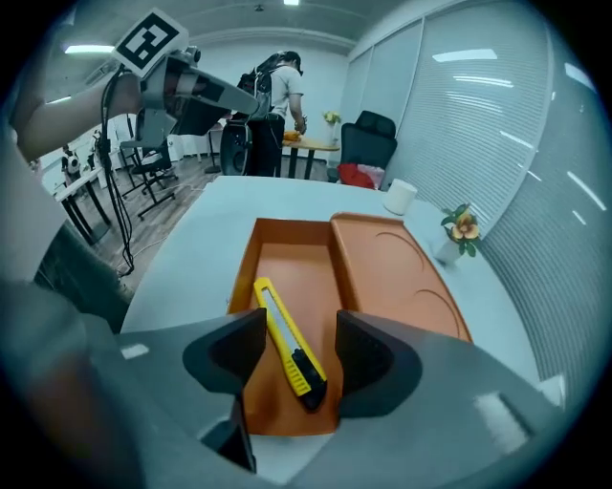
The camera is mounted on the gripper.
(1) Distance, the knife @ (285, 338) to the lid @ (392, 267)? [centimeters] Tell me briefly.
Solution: Looks like 14.7 centimeters.
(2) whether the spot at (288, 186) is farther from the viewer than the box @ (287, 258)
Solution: Yes.
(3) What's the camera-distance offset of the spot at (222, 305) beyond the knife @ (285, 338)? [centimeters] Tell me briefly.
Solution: That's about 3.2 centimeters.
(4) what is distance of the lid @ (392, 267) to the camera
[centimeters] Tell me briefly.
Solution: Close to 16.1 centimeters.
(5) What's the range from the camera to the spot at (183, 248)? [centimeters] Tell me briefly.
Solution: Roughly 21.0 centimeters.
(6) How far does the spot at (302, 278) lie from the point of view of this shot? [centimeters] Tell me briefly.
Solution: Depth: 20.6 centimeters.
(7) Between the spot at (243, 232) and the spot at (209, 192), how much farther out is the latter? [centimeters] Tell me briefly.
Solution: 9.0 centimeters behind.
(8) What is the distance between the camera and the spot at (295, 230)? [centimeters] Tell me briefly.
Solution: 23.0 centimeters from the camera.
